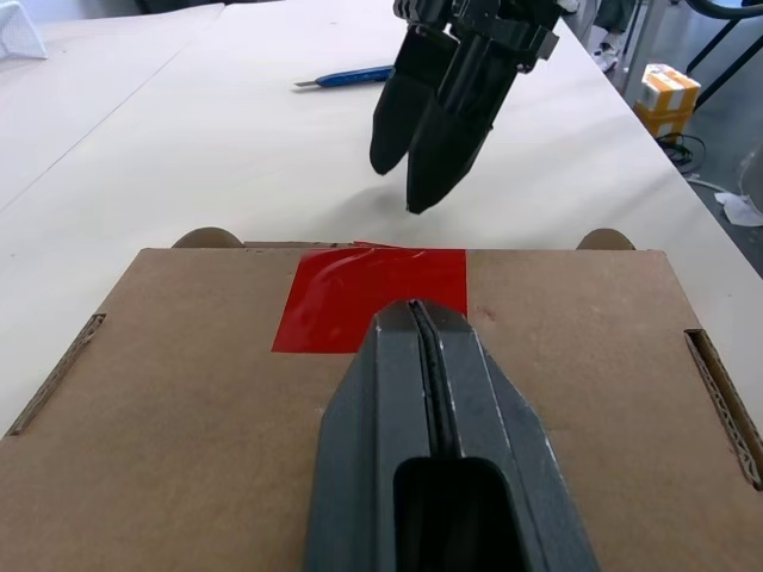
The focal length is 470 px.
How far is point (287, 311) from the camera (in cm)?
11.4
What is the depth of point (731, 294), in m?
0.206
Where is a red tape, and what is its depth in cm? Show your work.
Position in the image: (368, 297)
Endpoints: (287, 297), (466, 297)
Size in pixels = 466 - 287 = 179 px
Real size ≈ 4.4 cm
Depth = focal length × real size / size in pixels = 470 × 4.4 / 179 = 11.6 cm
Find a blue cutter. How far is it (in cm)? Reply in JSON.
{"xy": [346, 78], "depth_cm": 38.9}
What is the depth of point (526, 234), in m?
0.238
